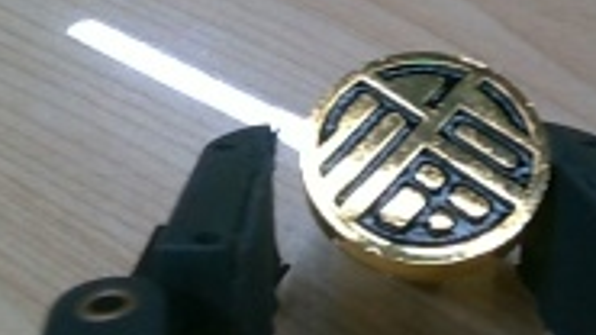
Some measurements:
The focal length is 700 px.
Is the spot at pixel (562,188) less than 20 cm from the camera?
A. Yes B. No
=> A
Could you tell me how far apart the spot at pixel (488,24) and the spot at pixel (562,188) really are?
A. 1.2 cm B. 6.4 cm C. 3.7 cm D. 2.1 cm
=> B
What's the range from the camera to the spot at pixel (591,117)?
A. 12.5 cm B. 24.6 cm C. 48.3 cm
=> A
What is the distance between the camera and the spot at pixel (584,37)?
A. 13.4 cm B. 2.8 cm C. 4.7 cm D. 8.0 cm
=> A
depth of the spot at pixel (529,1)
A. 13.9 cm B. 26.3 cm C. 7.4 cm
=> A
